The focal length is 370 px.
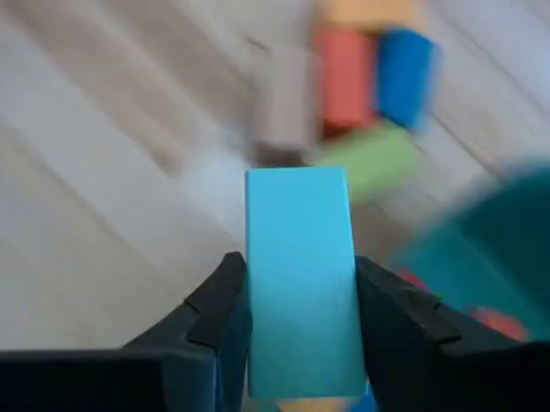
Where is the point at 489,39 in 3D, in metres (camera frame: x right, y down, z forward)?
(0.162, -0.126, 0.282)

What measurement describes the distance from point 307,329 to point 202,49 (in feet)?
0.664

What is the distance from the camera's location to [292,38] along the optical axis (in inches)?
9.84

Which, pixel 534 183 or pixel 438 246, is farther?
pixel 438 246

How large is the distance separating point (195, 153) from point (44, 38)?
0.115m

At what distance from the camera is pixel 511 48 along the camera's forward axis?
284 millimetres

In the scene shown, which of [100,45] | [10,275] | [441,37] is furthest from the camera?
[441,37]

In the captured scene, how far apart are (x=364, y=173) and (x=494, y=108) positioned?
0.137 m

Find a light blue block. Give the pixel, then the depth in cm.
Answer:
(300, 247), 9.7 cm

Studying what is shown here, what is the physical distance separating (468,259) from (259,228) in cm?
19.4

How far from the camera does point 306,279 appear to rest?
94 millimetres

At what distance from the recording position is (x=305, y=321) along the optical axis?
91 mm

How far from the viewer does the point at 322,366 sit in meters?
0.088

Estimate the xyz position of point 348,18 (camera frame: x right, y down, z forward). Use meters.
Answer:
(0.045, -0.113, 0.225)

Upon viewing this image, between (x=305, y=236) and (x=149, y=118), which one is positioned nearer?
(x=305, y=236)

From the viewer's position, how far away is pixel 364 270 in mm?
93

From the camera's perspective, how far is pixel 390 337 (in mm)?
74

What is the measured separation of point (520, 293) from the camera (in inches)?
9.48
